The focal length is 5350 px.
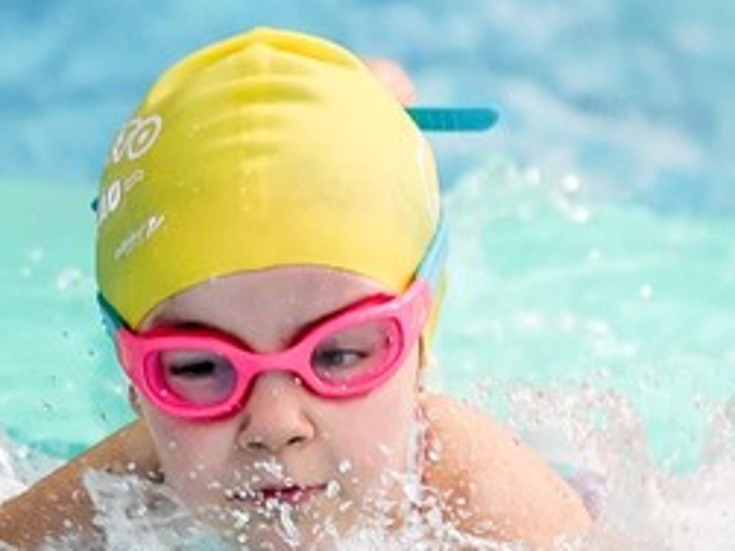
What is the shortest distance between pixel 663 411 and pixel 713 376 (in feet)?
1.36

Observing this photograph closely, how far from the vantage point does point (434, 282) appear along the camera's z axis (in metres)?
5.92

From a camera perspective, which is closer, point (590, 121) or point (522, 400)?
point (522, 400)

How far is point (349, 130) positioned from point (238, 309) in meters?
0.34

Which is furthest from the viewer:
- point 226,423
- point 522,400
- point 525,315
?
point 525,315

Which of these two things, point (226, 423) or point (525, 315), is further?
point (525, 315)

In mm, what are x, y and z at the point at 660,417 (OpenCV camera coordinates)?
(454, 220, 8287)

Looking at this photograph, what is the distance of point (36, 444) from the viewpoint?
8.01 m

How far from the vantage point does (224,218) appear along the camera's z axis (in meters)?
5.51

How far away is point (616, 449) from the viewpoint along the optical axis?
5.87 m

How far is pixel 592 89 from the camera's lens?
13602mm

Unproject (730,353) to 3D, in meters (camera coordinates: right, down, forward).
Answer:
(0.62, 0.13, 9.07)

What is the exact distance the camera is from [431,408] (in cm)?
617

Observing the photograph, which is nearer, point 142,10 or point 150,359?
point 150,359

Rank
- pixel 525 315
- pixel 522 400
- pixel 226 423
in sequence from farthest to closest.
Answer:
1. pixel 525 315
2. pixel 522 400
3. pixel 226 423

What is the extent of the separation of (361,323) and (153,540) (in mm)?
434

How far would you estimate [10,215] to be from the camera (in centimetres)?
1112

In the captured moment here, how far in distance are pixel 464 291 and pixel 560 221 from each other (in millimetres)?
1144

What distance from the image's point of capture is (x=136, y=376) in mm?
5499

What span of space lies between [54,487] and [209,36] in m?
7.50

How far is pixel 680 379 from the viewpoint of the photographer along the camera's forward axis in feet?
28.4

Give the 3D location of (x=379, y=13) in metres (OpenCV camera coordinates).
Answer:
(0.03, -0.68, 13.86)

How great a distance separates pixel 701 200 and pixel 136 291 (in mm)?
7243
